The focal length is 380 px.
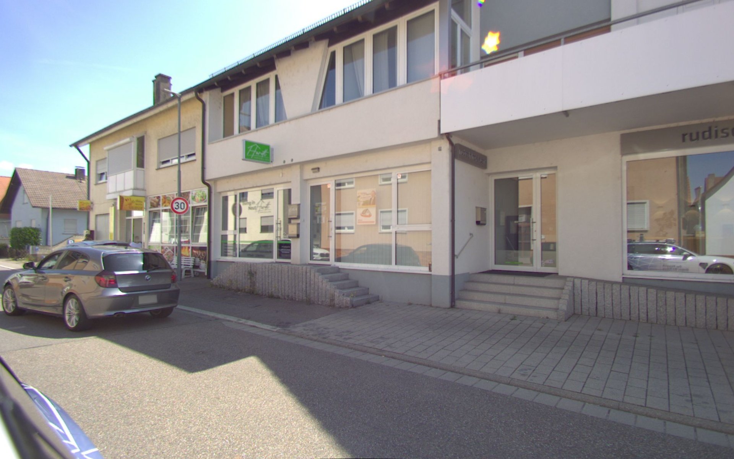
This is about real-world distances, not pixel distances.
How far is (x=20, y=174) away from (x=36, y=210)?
4.32 meters

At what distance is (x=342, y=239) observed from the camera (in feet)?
34.2

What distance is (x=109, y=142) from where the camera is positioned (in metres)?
19.8

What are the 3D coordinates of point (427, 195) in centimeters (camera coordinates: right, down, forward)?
(150, -73, 870)

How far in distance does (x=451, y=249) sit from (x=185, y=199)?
37.3 feet

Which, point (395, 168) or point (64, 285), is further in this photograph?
point (395, 168)

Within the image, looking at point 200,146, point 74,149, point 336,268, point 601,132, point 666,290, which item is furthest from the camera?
point 74,149

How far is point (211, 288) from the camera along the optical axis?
11.6 metres

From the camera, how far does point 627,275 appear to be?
757cm

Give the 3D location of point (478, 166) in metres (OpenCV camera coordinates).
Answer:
(2.78, -1.43, 9.03)

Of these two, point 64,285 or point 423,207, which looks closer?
point 64,285

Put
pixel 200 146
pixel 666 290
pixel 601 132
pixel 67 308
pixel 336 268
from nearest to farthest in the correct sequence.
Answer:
pixel 67 308 < pixel 666 290 < pixel 601 132 < pixel 336 268 < pixel 200 146

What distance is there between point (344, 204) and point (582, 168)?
564 cm

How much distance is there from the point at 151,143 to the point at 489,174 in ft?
47.9

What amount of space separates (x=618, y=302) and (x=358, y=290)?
17.2 feet

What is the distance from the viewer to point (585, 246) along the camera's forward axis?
26.2 feet

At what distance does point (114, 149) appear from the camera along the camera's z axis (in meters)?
17.7

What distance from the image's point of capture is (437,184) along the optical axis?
7.98 metres

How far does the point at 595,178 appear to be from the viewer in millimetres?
7917

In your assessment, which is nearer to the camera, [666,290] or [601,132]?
[666,290]

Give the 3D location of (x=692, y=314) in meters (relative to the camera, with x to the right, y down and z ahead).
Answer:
(5.33, 1.34, 6.14)

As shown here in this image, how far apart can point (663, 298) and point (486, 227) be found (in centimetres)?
376

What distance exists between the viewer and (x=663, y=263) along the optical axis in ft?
34.7
